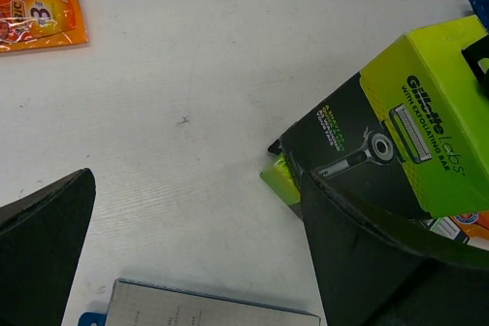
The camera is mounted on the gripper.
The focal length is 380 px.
Prompt: How far the fingers are from the black-and-lime-green box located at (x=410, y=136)?
Response: 5.4 inches

